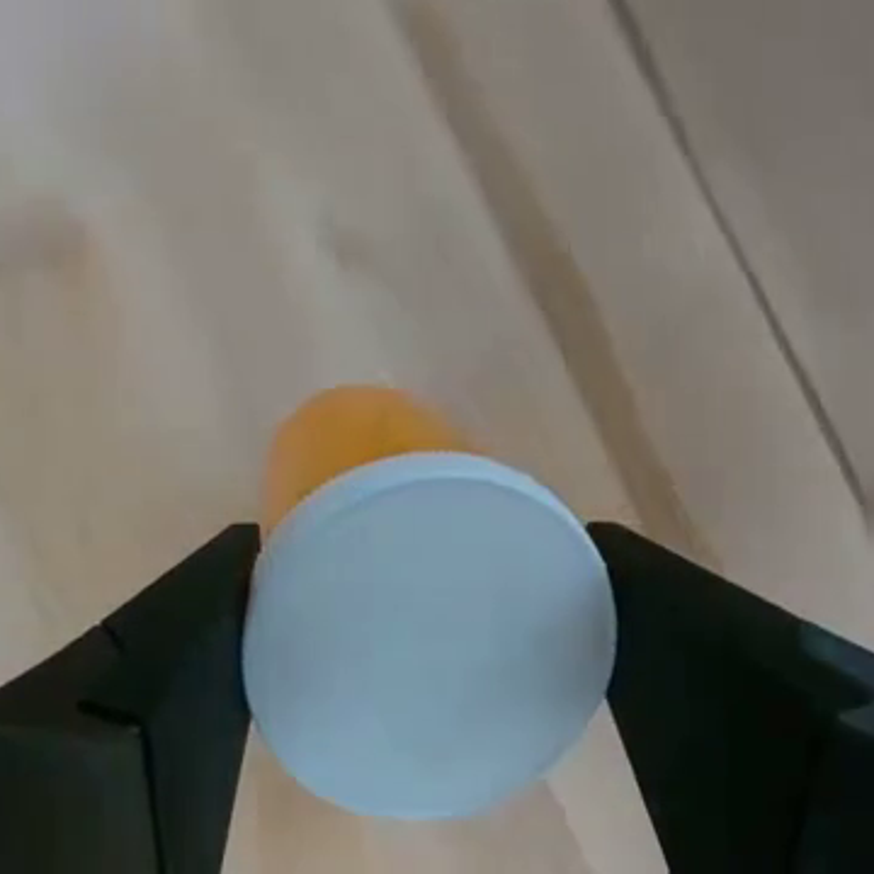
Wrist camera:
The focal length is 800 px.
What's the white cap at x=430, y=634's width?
About 4 centimeters across.
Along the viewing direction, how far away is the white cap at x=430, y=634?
The camera is 9 centimeters from the white cap at x=430, y=634.
